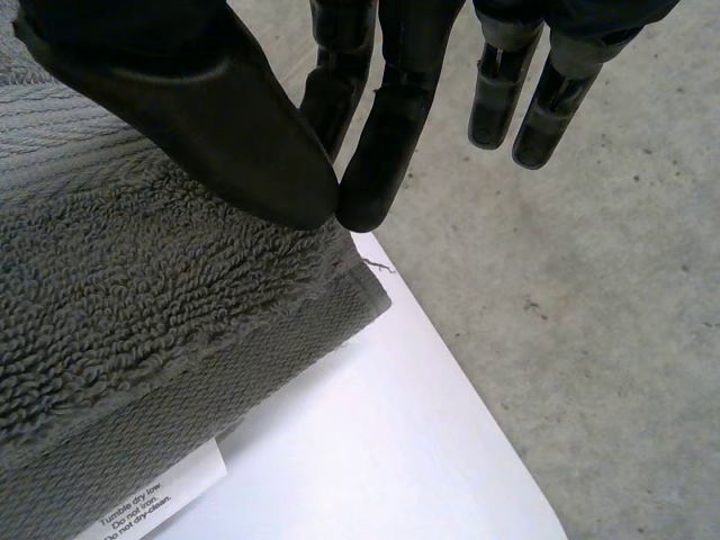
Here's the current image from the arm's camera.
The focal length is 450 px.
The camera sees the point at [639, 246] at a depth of 44.2 cm.
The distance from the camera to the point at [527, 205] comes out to 48.0 cm.
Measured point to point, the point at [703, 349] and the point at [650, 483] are 14.9 cm apart.
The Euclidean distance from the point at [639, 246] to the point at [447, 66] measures 28.1 cm.
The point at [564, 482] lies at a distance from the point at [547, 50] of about 46.5 cm.
